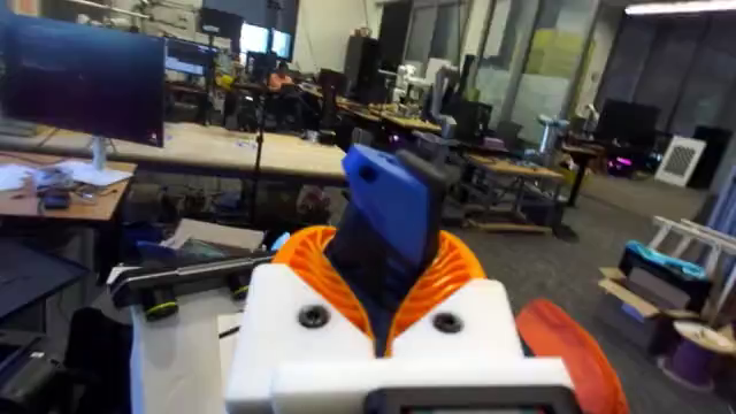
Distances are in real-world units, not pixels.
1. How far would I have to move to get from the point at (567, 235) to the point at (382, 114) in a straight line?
222.9 centimetres
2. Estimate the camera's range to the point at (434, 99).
385.2 centimetres
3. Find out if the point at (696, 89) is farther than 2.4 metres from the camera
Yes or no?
yes
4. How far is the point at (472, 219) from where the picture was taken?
380.7 centimetres
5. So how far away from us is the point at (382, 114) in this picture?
416.3 centimetres
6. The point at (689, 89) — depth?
528.2 centimetres
